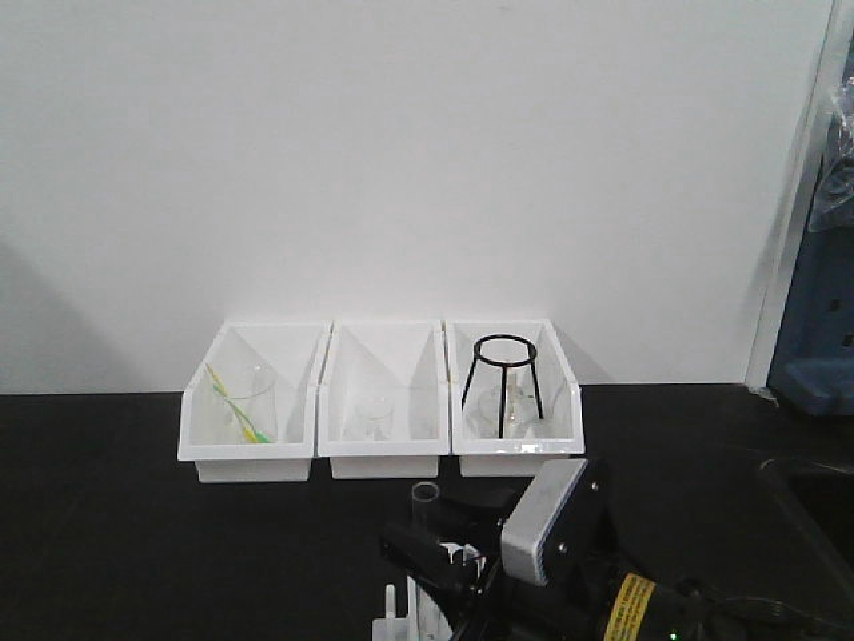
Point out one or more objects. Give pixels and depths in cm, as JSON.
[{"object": "black wire tripod stand", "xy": [506, 351], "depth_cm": 95.7}, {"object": "clear glassware under tripod", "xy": [481, 413], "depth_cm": 92.0}, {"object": "blue grey pegboard drying rack", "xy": [813, 359], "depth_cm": 95.5}, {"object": "small clear glass beaker", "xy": [378, 411], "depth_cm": 91.7}, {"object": "yellow green stirring rod", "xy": [252, 433], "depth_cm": 86.2}, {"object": "large clear glass beaker", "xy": [248, 390], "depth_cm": 95.7}]
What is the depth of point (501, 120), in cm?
84.2
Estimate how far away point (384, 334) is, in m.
0.947
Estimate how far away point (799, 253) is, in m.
0.901
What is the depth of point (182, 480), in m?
0.814
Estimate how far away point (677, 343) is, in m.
0.988
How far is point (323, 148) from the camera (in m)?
0.848
